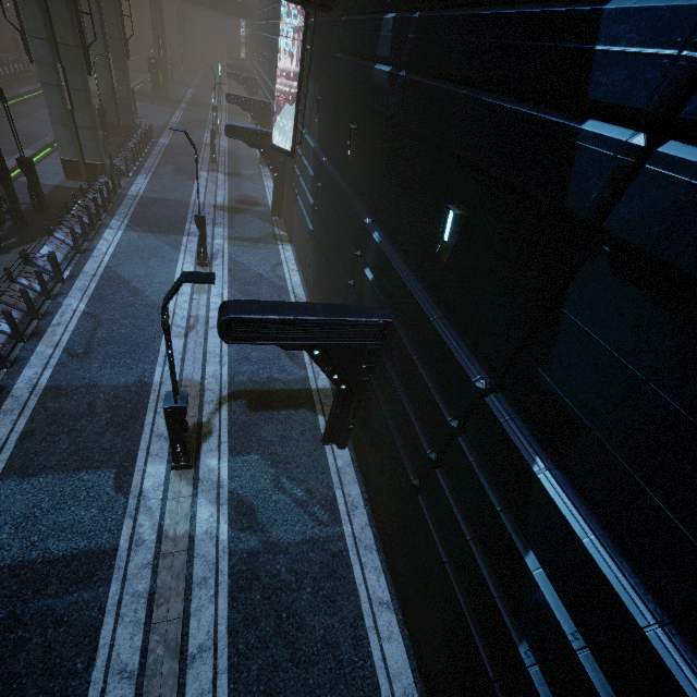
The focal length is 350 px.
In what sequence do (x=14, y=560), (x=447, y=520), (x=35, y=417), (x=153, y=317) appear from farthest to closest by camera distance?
(x=153, y=317)
(x=35, y=417)
(x=14, y=560)
(x=447, y=520)

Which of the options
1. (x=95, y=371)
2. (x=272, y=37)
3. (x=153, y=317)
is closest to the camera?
(x=95, y=371)

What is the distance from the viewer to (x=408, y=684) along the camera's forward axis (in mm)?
6906

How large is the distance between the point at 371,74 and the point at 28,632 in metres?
13.9

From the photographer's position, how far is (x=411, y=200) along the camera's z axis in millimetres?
7355

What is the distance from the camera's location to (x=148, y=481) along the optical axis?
875 cm

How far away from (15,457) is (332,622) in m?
8.47

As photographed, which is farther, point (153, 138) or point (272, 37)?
point (153, 138)

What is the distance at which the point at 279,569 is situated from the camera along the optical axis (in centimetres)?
793

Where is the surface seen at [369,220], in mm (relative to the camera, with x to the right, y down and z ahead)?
(573, -3451, 9398)

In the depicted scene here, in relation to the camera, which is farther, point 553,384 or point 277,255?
point 277,255

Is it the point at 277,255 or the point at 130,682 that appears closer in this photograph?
the point at 130,682

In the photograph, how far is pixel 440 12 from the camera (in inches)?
237

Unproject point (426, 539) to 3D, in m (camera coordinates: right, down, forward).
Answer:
(1.43, 3.52, 6.41)

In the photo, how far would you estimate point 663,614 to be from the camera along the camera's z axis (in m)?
3.11

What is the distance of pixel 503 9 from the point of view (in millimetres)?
4641

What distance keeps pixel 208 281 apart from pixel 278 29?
29121 millimetres

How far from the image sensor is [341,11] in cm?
1138

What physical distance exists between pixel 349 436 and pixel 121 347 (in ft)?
27.3

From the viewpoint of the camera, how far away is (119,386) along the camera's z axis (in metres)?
10.7

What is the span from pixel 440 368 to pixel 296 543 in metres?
5.74

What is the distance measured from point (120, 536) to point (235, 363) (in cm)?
606

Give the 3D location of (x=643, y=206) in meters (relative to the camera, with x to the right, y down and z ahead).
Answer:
(2.58, -1.24, 3.05)
